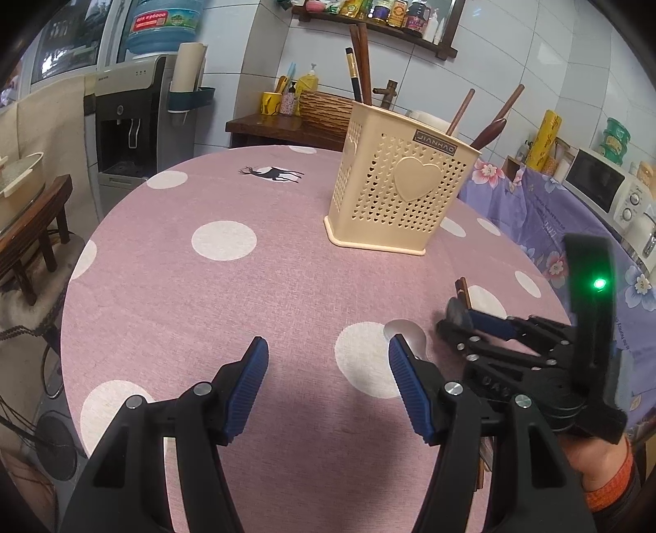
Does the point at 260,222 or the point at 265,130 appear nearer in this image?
the point at 260,222

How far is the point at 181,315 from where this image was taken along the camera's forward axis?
0.548ft

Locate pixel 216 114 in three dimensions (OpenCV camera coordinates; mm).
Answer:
(-414, -596, 724)

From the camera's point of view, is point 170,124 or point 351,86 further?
point 351,86

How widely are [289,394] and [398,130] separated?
0.752ft

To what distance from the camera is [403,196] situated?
24.7cm

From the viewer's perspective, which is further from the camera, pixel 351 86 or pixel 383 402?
pixel 351 86

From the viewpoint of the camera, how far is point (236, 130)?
711mm

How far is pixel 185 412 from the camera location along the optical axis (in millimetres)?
60

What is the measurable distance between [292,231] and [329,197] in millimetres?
121

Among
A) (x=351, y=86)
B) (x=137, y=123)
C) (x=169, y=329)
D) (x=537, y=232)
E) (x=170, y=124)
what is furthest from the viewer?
(x=351, y=86)

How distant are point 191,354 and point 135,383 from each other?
0.048 metres

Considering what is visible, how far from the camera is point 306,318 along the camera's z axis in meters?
0.198

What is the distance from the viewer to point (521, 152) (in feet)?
3.079

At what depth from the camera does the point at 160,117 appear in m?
0.524

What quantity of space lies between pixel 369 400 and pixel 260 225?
0.702ft

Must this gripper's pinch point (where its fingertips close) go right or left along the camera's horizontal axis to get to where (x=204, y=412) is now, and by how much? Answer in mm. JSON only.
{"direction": "left", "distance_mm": 39}

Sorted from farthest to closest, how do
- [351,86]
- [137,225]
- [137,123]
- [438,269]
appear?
[351,86] → [137,123] → [438,269] → [137,225]

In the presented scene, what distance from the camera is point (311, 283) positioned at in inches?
8.97

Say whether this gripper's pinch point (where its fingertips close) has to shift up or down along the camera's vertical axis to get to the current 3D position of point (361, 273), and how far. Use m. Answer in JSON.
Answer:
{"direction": "up", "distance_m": 0.037}

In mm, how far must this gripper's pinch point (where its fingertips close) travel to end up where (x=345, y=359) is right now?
56

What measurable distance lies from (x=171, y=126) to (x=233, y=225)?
0.685m

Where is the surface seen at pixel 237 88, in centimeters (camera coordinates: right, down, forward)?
(-32.1, -66.0, 66.2)

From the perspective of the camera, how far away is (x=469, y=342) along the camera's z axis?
15.4cm

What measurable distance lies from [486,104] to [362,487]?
57.90 inches

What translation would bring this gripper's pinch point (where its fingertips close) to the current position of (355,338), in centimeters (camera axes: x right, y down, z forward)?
(2.1, 1.5, 6.5)

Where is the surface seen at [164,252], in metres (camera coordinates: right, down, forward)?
(-0.160, -0.023, 0.208)
